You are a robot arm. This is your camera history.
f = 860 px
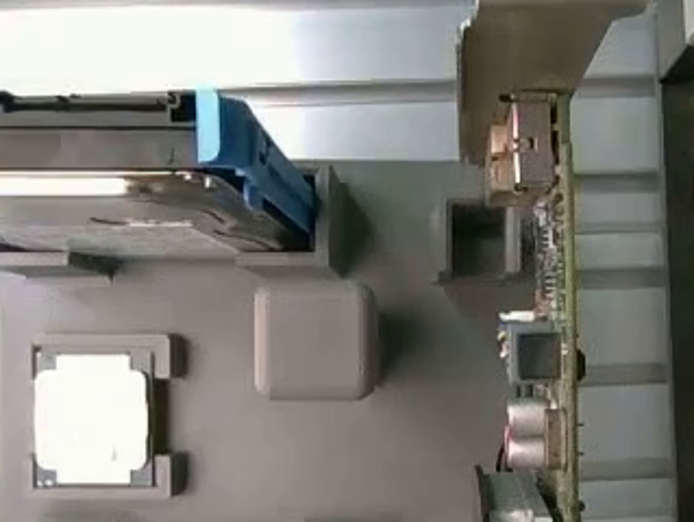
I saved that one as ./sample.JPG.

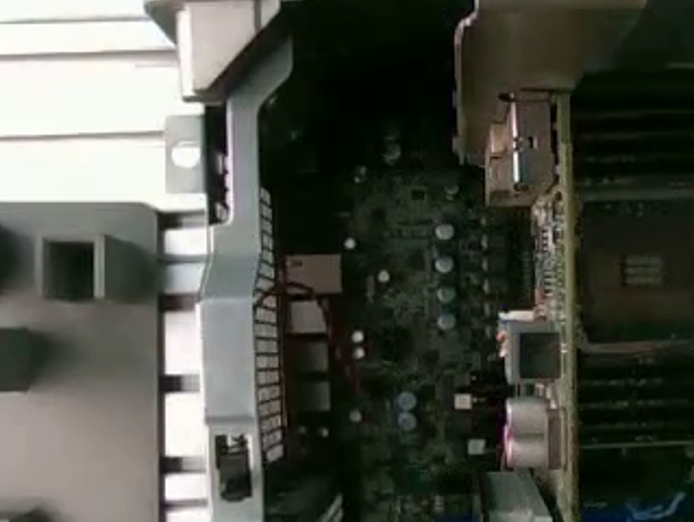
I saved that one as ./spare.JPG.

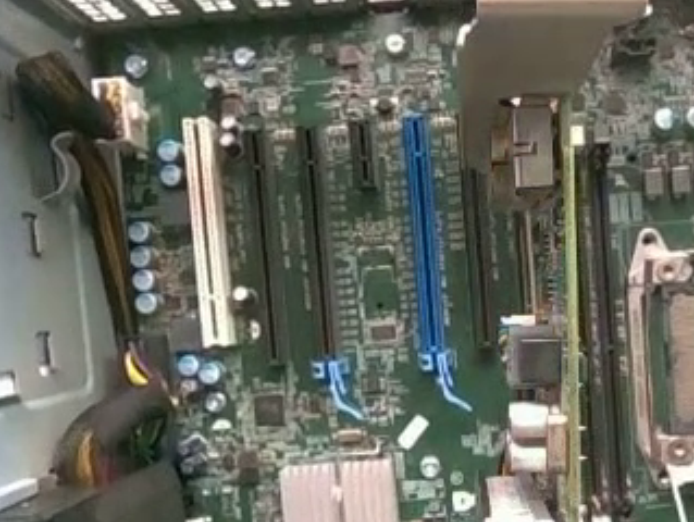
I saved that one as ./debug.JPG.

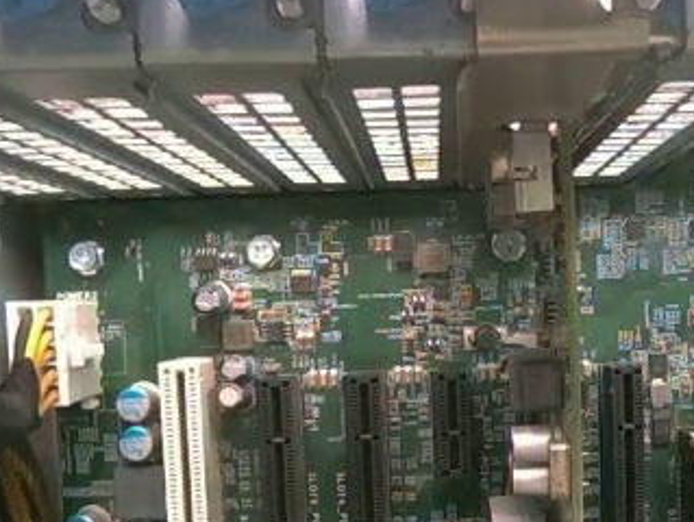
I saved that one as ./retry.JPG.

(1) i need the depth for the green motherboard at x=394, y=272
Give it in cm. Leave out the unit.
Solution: 20.8
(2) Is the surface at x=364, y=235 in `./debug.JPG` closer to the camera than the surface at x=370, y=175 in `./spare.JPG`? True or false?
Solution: true
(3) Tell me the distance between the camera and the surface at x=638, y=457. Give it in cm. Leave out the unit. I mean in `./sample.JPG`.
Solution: 33.5
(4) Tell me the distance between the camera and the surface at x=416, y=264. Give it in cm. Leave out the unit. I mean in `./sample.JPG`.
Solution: 35.0
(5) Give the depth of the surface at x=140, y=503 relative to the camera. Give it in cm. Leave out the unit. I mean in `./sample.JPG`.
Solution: 35.2
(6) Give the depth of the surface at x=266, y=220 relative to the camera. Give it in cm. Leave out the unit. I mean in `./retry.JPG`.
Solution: 21.2
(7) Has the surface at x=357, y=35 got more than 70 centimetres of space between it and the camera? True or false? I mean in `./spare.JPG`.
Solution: false
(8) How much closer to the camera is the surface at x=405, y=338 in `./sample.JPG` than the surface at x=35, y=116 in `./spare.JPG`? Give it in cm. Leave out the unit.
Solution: 10.5
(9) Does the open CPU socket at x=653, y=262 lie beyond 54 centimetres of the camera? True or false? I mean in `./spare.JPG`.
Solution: false
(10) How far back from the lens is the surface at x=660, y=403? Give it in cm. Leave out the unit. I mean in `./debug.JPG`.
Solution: 32.1
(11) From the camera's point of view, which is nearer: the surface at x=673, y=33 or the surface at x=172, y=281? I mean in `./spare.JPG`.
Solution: surface at x=673, y=33
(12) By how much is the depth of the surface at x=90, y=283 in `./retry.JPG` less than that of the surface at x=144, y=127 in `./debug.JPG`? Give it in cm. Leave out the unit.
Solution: 13.4
